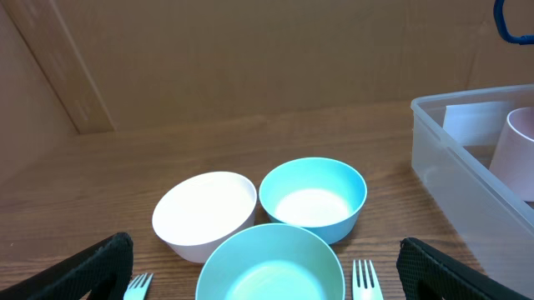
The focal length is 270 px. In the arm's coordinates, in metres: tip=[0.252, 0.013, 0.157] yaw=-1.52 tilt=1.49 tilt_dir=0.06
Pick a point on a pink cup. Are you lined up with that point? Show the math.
Pink cup: at (512, 162)
Spot straight below the gripper: below the image
Error right in the image ≈ 0.259 m
Error up in the image ≈ 0.185 m
Image right, in the arm's axes = (cos(yaw), sin(yaw)) = (cos(-1.52), sin(-1.52)) = (0.051, -0.999)
Image up, in the arm's axes = (-sin(yaw), cos(yaw)) = (0.999, 0.051)
Move = error right × image right + error up × image up = 0.259 × (0.051, -0.999) + 0.185 × (0.999, 0.051) = (0.198, -0.249) m
Goal = tip + move = (0.252, 0.013) + (0.198, -0.249) = (0.450, -0.236) m
Length of the move = √(0.198² + (-0.249)²) = 0.318 m
Lined up (within 0.02 m)? 0.318 ≥ 0.02, so no
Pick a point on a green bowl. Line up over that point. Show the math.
Green bowl: at (275, 262)
Spot straight below the gripper: below the image
Error right in the image ≈ -0.011 m
Error up in the image ≈ 0.112 m
Image right, in the arm's axes = (cos(yaw), sin(yaw)) = (cos(-1.52), sin(-1.52)) = (0.051, -0.999)
Image up, in the arm's axes = (-sin(yaw), cos(yaw)) = (0.999, 0.051)
Move = error right × image right + error up × image up = -0.011 × (0.051, -0.999) + 0.112 × (0.999, 0.051) = (0.111, 0.017) m
Goal = tip + move = (0.252, 0.013) + (0.111, 0.017) = (0.363, 0.030) m
Length of the move = √(0.111² + 0.017²) = 0.112 m
Lined up to begin with (within 0.02 m)? 0.112 ≥ 0.02, so no
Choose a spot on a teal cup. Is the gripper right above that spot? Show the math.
Teal cup: at (314, 187)
Spot straight below the gripper: below the image
Error right in the image ≈ 0.044 m
Error up in the image ≈ 0.228 m
Image right, in the arm's axes = (cos(yaw), sin(yaw)) = (cos(-1.52), sin(-1.52)) = (0.051, -0.999)
Image up, in the arm's axes = (-sin(yaw), cos(yaw)) = (0.999, 0.051)
Move = error right × image right + error up × image up = 0.044 × (0.051, -0.999) + 0.228 × (0.999, 0.051) = (0.230, -0.032) m
Goal = tip + move = (0.252, 0.013) + (0.230, -0.032) = (0.482, -0.019) m
Length of the move = √(0.230² + (-0.032)²) = 0.232 m
Lined up (within 0.02 m)? 0.232 ≥ 0.02, so no
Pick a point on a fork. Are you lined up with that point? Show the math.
Fork: at (138, 287)
Spot straight below the gripper: below the image
Error right in the image ≈ -0.151 m
Error up in the image ≈ 0.097 m
Image right, in the arm's axes = (cos(yaw), sin(yaw)) = (cos(-1.52), sin(-1.52)) = (0.051, -0.999)
Image up, in the arm's axes = (-sin(yaw), cos(yaw)) = (0.999, 0.051)
Move = error right × image right + error up × image up = -0.151 × (0.051, -0.999) + 0.097 × (0.999, 0.051) = (0.089, 0.156) m
Goal = tip + move = (0.252, 0.013) + (0.089, 0.156) = (0.341, 0.169) m
Length of the move = √(0.089² + 0.156²) = 0.180 m
Lined up (within 0.02 m)? 0.180 ≥ 0.02, so no
